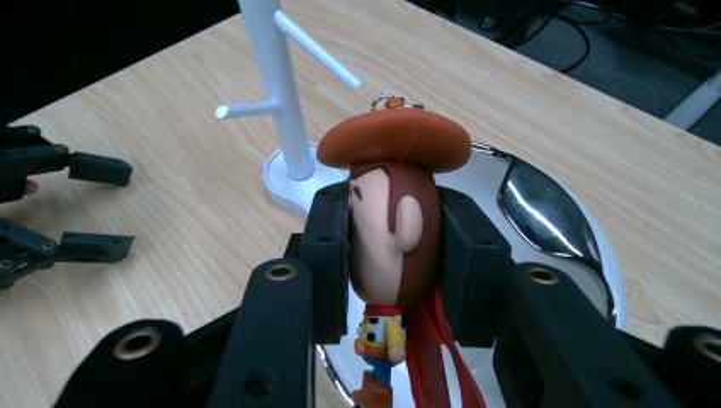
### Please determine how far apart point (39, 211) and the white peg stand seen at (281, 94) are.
approx. 23.7 centimetres

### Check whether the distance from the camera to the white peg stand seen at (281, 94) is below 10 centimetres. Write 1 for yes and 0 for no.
0

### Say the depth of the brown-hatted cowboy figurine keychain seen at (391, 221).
approx. 8.4 centimetres

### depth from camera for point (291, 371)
approx. 4.8 centimetres

